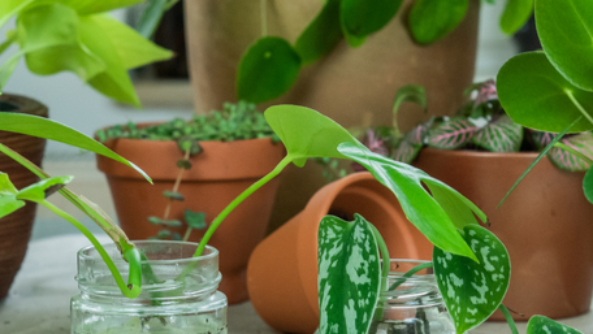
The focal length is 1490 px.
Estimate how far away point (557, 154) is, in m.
0.849
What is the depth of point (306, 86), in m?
0.984
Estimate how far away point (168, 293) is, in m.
0.653
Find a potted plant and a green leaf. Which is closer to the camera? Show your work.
Potted plant: at (197, 181), depth ~ 89.2 cm
Green leaf: at (346, 294), depth ~ 60.8 cm
Comparison: 60.8 < 89.2
Answer: green leaf
